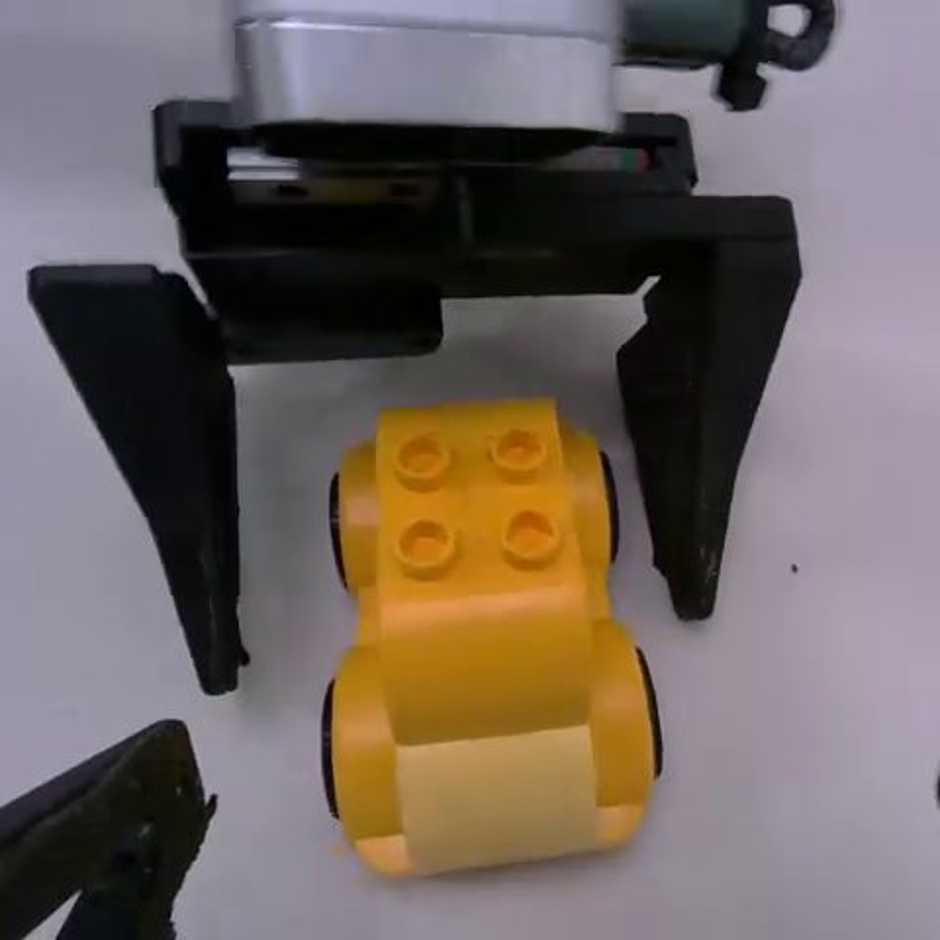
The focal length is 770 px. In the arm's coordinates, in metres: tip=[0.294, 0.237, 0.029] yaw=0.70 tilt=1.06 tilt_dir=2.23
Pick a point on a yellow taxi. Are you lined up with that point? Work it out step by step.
Yellow taxi: at (482, 649)
Spot straight below the gripper: (559, 821)
Gap right in the picture ≈ -0.012 m
Gap up in the picture ≈ 0.020 m
Picture right, in the arm's axes = (cos(yaw), sin(yaw)) = (cos(0.70), sin(0.70)) = (0.765, 0.644)
Picture up, in the arm's axes = (-sin(yaw), cos(yaw)) = (-0.644, 0.765)
Move = gap right · picture right + gap up · picture up = -0.012 · (0.765, 0.644) + 0.020 · (-0.644, 0.765) = (-0.022, 0.008) m
Target = tip + move = (0.294, 0.237) + (-0.022, 0.008) = (0.272, 0.245) m
Distance to move = √((-0.022)² + 0.008²) = 0.023 m
Lined up (within 0.02 m)? 0.023 ≥ 0.02, so no
